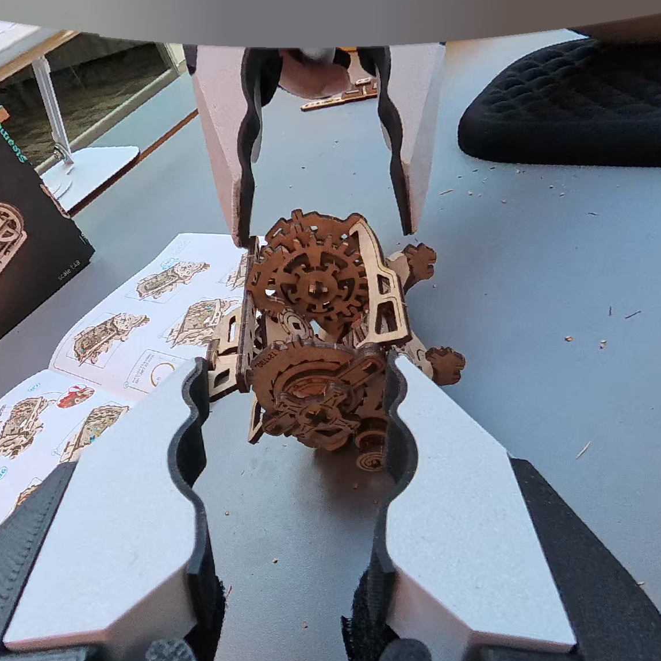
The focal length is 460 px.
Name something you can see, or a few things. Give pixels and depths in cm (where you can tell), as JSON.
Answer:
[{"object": "grey table", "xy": [643, 386], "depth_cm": 18.1}, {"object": "partly built wooden gear model", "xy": [321, 338]}]

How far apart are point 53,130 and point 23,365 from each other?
1.229 feet

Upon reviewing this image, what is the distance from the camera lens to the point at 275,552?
6.61 inches

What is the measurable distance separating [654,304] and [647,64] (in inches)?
7.26

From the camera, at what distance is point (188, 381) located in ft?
0.376

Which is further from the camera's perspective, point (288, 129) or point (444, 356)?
point (288, 129)

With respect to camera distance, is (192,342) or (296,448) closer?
(296,448)

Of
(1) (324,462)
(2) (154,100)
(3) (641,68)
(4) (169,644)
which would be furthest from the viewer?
(2) (154,100)

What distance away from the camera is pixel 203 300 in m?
0.301

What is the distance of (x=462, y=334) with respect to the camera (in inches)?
8.84

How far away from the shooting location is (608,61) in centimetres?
33.1

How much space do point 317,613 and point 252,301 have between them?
113mm

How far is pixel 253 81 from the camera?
0.202m

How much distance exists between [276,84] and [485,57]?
272 millimetres

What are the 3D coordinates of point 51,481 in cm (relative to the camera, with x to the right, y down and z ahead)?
(-5.3, 2.9, 8.0)

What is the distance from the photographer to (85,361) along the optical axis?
11.25 inches

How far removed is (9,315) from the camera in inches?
14.01

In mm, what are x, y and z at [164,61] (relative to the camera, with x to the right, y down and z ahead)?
(-1586, -2456, 4683)
